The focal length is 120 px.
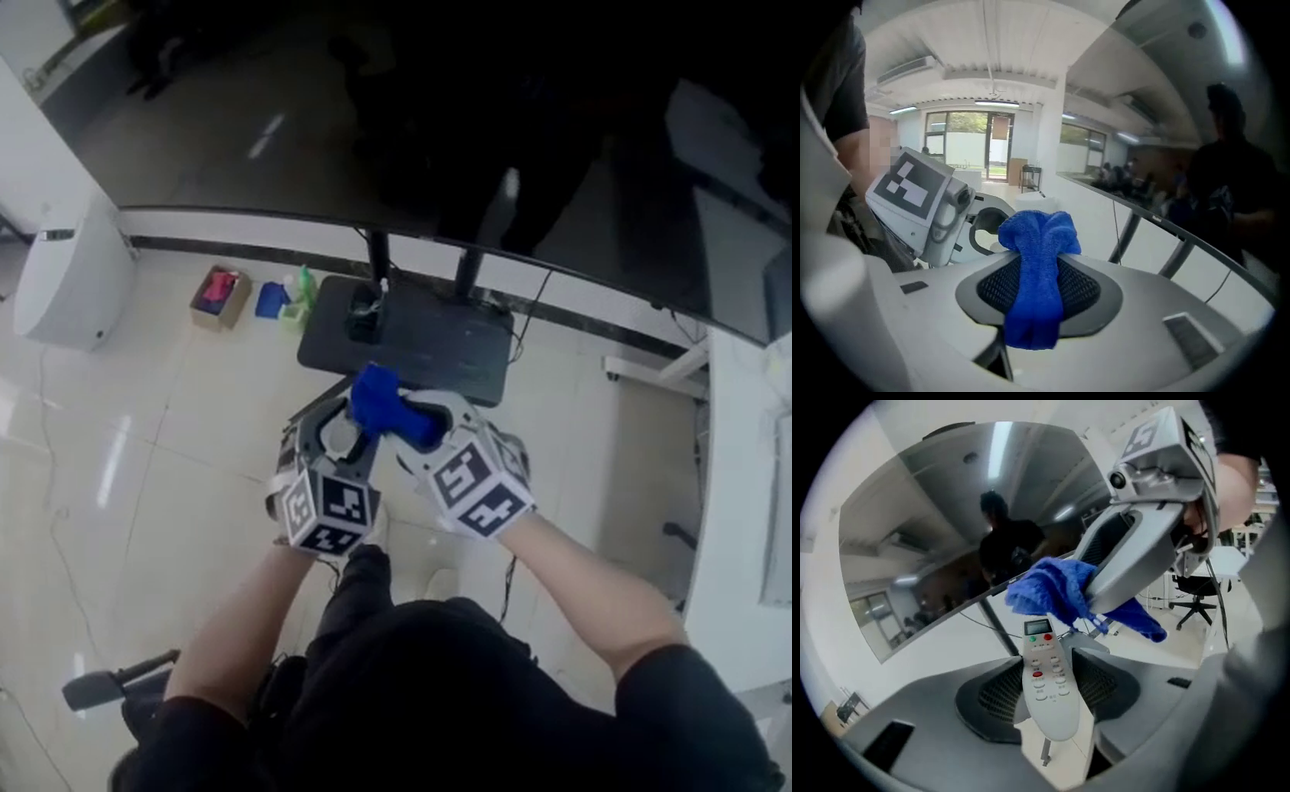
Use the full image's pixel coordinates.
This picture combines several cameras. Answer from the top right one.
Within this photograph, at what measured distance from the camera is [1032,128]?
330.4 centimetres

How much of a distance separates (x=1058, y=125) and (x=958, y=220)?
7.772 ft

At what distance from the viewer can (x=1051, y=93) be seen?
2285 millimetres

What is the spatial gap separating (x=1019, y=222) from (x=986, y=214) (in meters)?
0.080

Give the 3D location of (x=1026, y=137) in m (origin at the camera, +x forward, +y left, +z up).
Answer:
(3.572, 0.530, 1.885)

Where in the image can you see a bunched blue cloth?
(1038, 268)

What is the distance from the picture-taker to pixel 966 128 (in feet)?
10.088

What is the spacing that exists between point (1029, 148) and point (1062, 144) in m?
3.335

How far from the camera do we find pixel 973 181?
9.975ft

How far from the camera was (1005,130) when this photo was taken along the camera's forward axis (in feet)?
11.241

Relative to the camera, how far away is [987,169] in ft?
12.208

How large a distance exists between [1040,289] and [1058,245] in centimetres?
4.1

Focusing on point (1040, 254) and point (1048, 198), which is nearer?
point (1040, 254)

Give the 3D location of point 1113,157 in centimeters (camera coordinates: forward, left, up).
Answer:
(32.2, -22.1, 11.7)

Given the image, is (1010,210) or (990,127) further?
(990,127)

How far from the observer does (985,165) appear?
11.978 ft

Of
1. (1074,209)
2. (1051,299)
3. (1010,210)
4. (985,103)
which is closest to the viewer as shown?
(1051,299)

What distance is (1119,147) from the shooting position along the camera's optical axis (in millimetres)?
294
